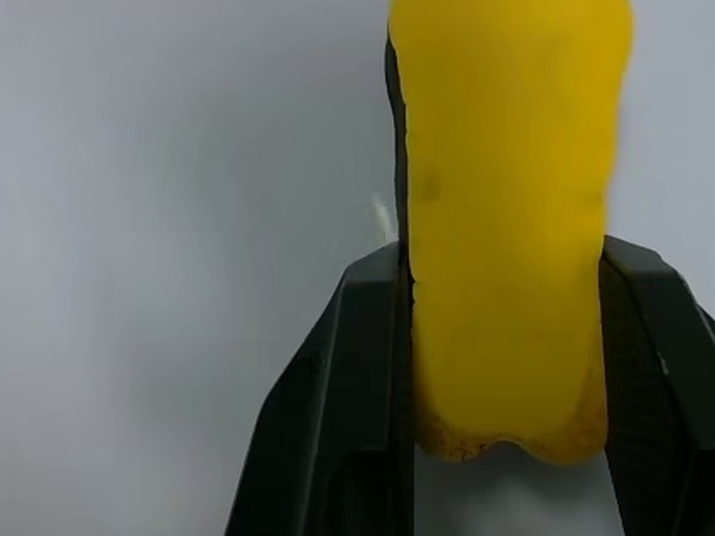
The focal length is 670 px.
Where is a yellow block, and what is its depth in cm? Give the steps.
Position in the image: (513, 66)
Edge pixels: (408, 213), (606, 218)
Apparent span = sqrt((606 - 408)^2 + (218 - 213)^2) = 198 px
Real span ≈ 2.6 cm
Distance from the camera = focal length * real span / apparent span = 670 * 2.6 / 198 = 8.8 cm
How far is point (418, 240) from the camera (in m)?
0.09
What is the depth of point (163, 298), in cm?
11.5
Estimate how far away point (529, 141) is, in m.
0.09
